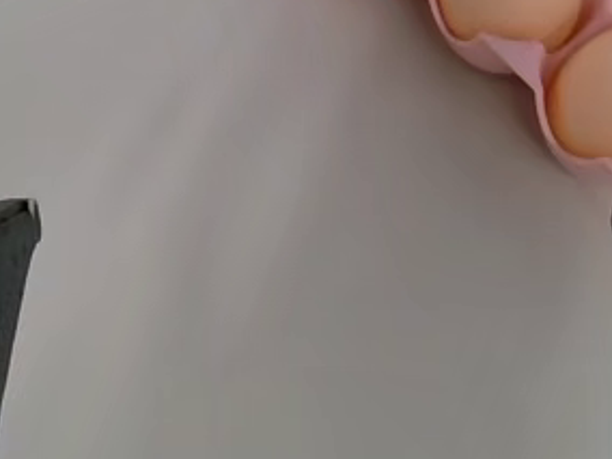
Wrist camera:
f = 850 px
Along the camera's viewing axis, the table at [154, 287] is 22.2 centimetres out.
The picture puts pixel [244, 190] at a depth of 23.9 centimetres.
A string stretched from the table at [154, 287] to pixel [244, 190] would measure 3.8 centimetres.
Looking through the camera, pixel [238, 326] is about 21.6 centimetres away.
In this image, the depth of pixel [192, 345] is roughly 21.3 centimetres.
